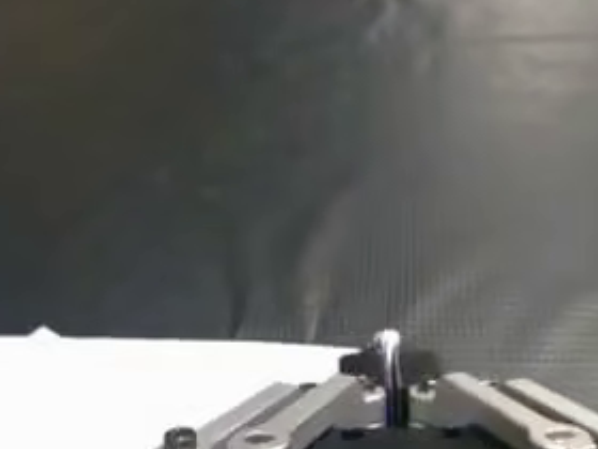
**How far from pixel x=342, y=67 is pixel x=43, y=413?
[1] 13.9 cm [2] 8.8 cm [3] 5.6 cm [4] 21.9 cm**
4

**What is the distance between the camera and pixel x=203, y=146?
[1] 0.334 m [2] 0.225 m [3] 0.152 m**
1

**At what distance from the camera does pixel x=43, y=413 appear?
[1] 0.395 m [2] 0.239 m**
2

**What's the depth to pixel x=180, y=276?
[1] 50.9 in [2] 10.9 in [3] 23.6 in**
2

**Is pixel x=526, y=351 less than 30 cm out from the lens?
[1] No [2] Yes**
2

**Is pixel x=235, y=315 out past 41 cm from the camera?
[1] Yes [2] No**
2

